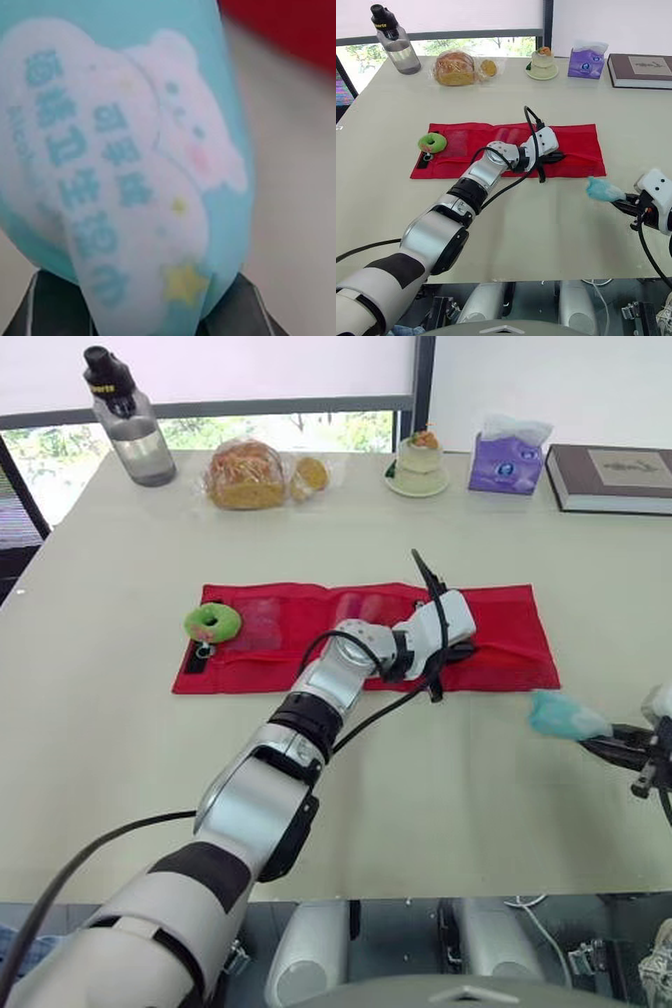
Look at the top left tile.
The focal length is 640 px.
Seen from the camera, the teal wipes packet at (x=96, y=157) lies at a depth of 6.5 cm.
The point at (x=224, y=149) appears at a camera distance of 7.1 cm.
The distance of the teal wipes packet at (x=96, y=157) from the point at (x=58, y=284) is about 1.5 cm.
